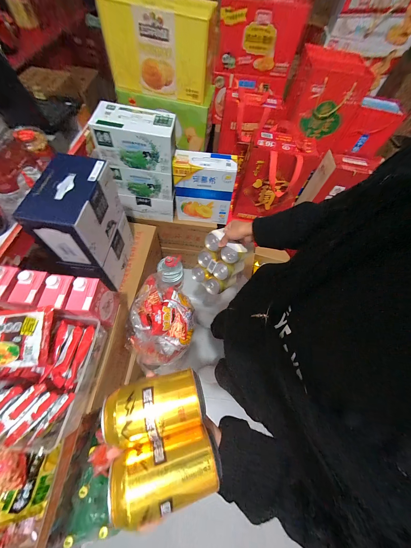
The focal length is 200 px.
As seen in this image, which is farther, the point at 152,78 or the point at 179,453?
the point at 152,78

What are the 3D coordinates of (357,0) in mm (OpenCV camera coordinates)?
(661, -1190, 886)

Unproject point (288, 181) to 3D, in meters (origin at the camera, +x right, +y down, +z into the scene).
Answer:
(0.384, -0.426, 0.942)

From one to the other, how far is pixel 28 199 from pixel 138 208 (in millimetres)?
533

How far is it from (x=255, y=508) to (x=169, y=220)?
1.070m

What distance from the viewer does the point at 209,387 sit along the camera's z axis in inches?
47.62

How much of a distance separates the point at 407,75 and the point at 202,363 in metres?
2.887

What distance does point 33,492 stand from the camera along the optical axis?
21.02 inches

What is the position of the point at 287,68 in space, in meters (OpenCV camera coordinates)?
(0.481, -1.202, 1.191)

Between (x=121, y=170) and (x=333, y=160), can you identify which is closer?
(x=121, y=170)

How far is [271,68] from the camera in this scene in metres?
1.135

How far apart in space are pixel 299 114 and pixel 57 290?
128.8cm

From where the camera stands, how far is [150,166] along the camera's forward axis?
2.742ft

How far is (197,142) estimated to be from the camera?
112.2cm

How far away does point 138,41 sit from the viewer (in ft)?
2.535

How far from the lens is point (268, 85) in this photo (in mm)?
1168

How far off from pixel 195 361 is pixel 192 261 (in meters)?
0.666

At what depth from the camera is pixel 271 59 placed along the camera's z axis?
3.707ft

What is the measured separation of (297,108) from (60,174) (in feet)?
3.566

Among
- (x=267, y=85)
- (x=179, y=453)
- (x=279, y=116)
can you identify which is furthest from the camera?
(x=267, y=85)

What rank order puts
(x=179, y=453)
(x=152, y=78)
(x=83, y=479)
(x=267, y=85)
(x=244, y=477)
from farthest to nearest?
1. (x=267, y=85)
2. (x=152, y=78)
3. (x=83, y=479)
4. (x=244, y=477)
5. (x=179, y=453)

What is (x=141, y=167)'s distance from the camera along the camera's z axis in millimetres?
842

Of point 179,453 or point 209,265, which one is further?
point 209,265
